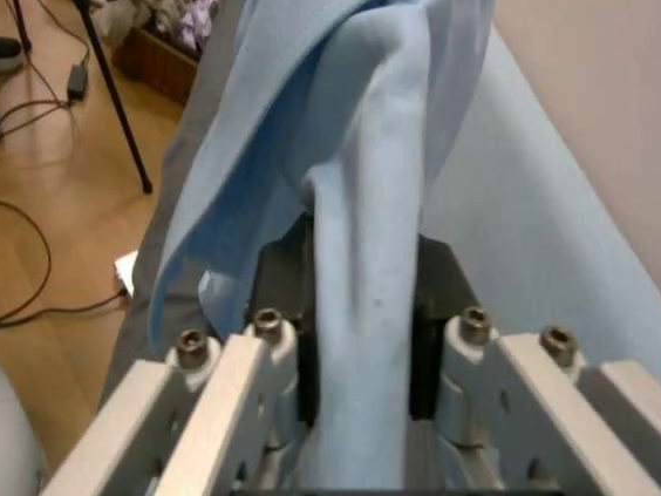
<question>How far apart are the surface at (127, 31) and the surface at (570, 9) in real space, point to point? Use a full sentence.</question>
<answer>The distance of the surface at (127, 31) from the surface at (570, 9) is about 138.5 cm.</answer>
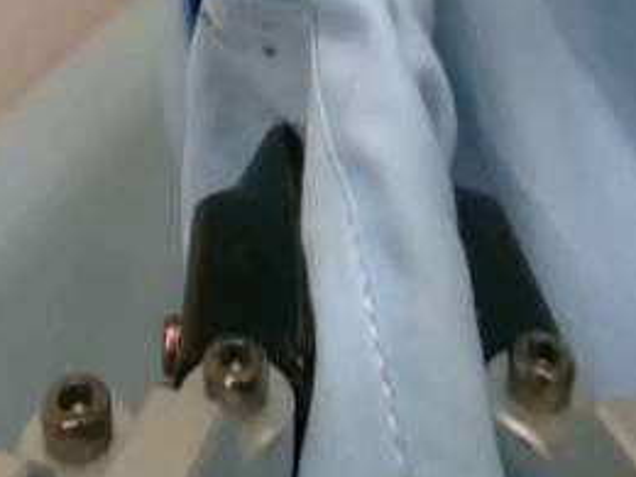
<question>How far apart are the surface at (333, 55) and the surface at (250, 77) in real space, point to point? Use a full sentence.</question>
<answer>The distance of the surface at (333, 55) from the surface at (250, 77) is about 2.2 cm.</answer>
